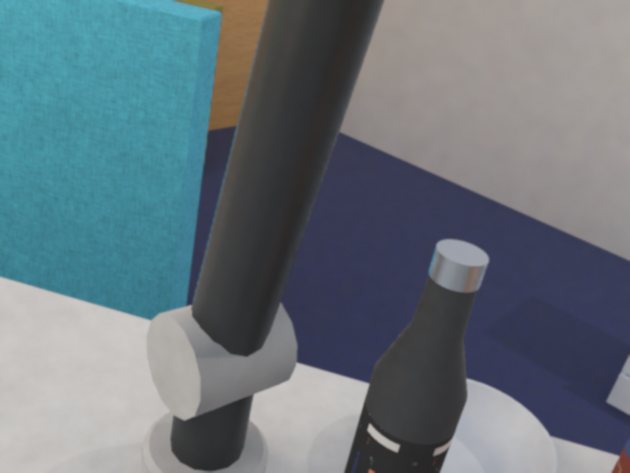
In this image, is the spot at pixel 332,295 over 1500 mm away from the camera? True or false? Answer: True
In this image, is the bottle seen at 421,373 over 600 mm away from the camera? True or false? Answer: False
In this image, is the spot at pixel 228,439 over 1000 mm away from the camera? True or false? Answer: False
In this image, is the spot at pixel 191,446 over 310 mm away from the camera? True or false? Answer: True
In this image, is the spot at pixel 177,350 over 220 mm away from the camera? True or false? Answer: True
In this image, is the spot at pixel 59,170 over 2000 mm away from the camera? True or false? Answer: False
Which has the larger distance to the camera, the spot at pixel 167,381 or the spot at pixel 134,76? Answer: spot at pixel 134,76
The spot at pixel 228,439 to the spot at pixel 167,381, how far (mm)? Roughly is fine. Answer: 60
